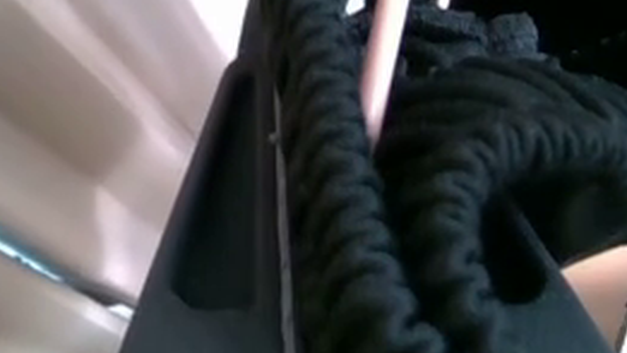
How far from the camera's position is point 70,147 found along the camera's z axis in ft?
3.42

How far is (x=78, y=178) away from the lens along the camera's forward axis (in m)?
1.08

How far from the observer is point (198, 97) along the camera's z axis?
127.9 cm

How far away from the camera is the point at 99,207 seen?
112.9cm

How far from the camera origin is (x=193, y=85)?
1.26m

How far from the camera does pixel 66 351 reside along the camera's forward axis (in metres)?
1.14

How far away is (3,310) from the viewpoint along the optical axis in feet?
3.19

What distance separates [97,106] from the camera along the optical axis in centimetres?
99.6

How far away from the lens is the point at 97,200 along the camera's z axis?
112.4cm
